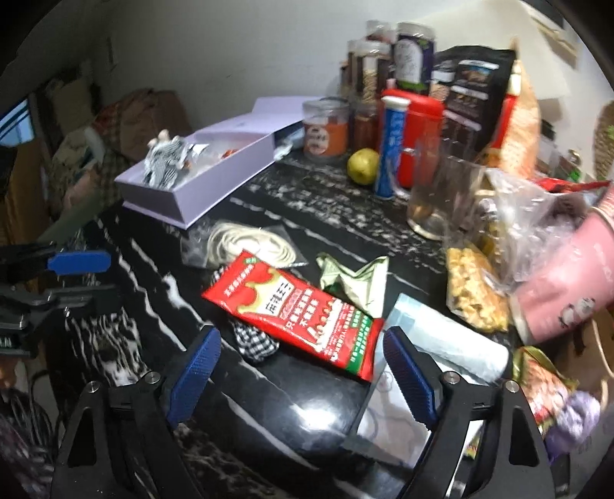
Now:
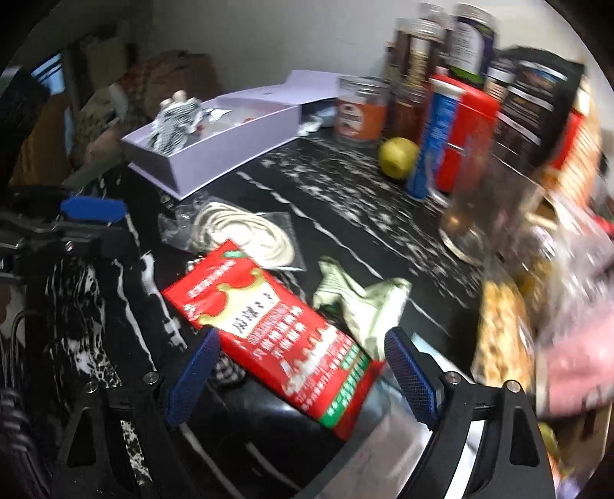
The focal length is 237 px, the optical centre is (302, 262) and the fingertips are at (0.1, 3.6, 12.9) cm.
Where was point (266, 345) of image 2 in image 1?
[293, 318]
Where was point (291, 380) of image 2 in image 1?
[318, 340]
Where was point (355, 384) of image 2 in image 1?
[365, 337]
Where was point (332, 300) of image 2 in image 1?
[333, 281]
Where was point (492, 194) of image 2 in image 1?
[446, 180]
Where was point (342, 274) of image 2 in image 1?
[336, 264]
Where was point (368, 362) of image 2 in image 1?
[371, 321]
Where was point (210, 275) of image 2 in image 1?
[238, 277]
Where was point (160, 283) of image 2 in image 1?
[186, 297]
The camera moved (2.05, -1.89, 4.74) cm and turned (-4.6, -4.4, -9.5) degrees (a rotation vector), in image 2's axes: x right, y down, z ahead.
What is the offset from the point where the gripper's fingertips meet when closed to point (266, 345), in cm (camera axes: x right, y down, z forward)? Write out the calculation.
Same point in image 1: (293, 318)
Lens distortion: too large to triangulate
Depth ~ 11.8 cm
Right of the camera ~ -1.9 cm
Down from the camera ~ 4.4 cm
Offset = (right, down, depth) - fingertips = (-1.9, 4.4, 11.8) - (0.1, 3.6, 12.9) = (-2.0, 0.8, -1.1) cm
Between the fingers? maybe
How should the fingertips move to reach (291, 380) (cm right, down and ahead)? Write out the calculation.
Same point in image 1: (318, 340)
Lens distortion: too large to triangulate
Depth ~ 11.1 cm
Right of the camera ~ -0.6 cm
Down from the camera ~ 6.1 cm
Offset = (right, down, depth) - fingertips = (-0.6, 6.1, 11.1) - (0.1, 3.6, 12.9) = (-0.7, 2.5, -1.8) cm
Between the fingers? no
